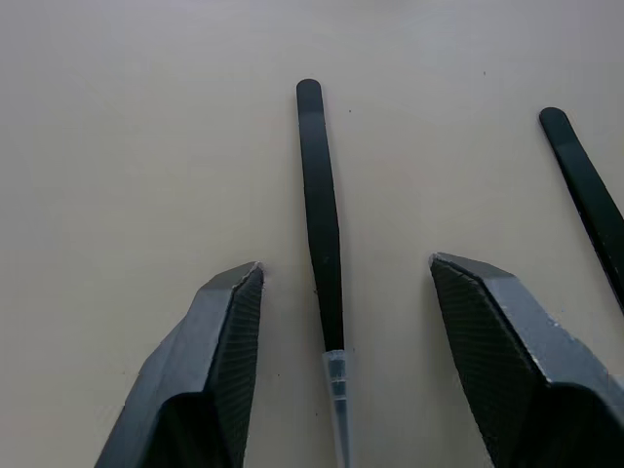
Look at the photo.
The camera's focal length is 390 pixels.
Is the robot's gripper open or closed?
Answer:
The gripper is open.
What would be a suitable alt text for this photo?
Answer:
Two dark gripper fingers flank a slim black object with a pale, translucent-looking lower section on a plain light surface, with another dark strip at the right.
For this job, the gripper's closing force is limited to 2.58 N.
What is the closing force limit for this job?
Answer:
2.58 N
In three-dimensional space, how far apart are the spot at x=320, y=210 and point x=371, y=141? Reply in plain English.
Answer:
A string stretched from the spot at x=320, y=210 to point x=371, y=141 would measure 3.1 cm.
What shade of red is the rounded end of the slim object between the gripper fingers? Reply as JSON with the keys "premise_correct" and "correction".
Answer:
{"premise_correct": false, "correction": "The rounded end is black, not red."}
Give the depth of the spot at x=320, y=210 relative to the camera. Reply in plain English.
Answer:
The spot at x=320, y=210 is at a depth of 11.0 cm.
